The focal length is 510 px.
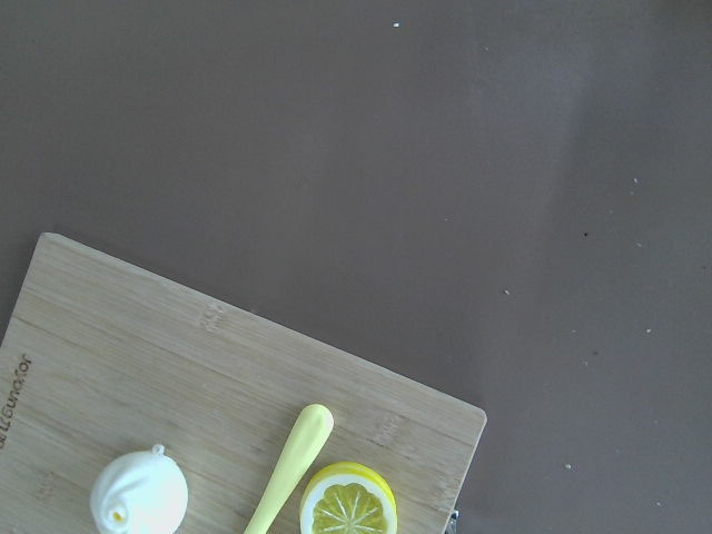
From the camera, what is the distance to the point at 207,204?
0.362 m

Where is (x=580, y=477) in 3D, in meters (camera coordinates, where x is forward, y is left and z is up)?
(0.316, -0.137, -0.131)

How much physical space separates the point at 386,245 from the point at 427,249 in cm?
2.7

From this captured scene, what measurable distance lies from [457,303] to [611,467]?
0.444 ft

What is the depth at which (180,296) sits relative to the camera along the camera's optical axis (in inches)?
13.70

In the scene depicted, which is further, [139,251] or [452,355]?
[139,251]

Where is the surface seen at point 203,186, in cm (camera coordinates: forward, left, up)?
(36.3, 10.9, 5.6)

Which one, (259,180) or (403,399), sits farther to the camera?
(259,180)

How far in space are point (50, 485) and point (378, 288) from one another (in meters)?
0.269

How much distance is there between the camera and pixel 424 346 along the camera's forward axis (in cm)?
33.4

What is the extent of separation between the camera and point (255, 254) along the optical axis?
1.164 ft

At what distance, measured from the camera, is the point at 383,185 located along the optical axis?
1.121ft

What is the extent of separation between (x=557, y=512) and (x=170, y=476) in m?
0.244

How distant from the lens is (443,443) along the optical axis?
315 millimetres

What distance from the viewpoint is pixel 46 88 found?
1.267 feet

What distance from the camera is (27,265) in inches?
15.09

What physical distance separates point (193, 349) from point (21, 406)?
0.138 m

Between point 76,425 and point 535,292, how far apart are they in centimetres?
32.4

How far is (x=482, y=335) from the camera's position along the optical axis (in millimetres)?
328

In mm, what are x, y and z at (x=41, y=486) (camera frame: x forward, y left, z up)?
(360, 222, -156)

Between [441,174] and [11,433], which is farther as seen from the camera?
[11,433]
